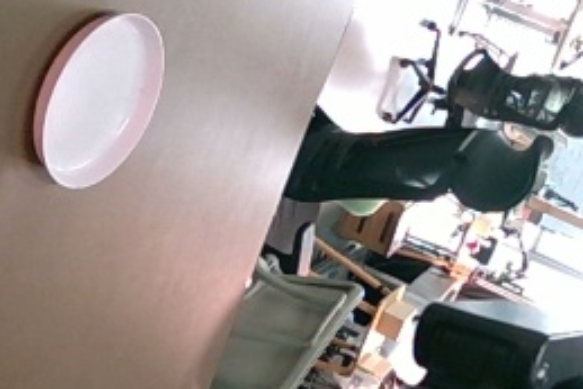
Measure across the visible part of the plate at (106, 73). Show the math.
Real size ≈ 18.7 cm
Opposite edges: (56, 181), (138, 16)
Size in pixels = √((138 - 56)² + (181 - 16)²) = 184 px
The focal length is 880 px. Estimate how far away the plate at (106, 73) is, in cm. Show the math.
Depth = focal length × real size / size in pixels = 880 × 18.7 / 184 = 89.4 cm
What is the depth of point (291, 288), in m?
2.229
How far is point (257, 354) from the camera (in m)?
2.010
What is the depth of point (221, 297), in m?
1.518
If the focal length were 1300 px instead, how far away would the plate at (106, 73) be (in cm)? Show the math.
Depth = focal length × real size / size in pixels = 1300 × 18.7 / 184 = 132.1 cm
